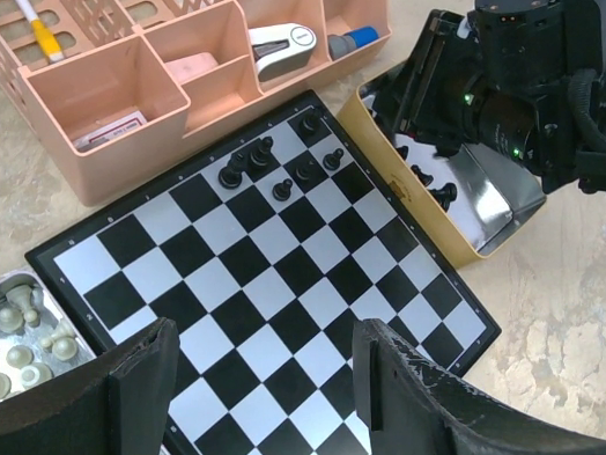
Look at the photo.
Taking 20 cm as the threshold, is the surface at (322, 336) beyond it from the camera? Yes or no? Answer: Yes
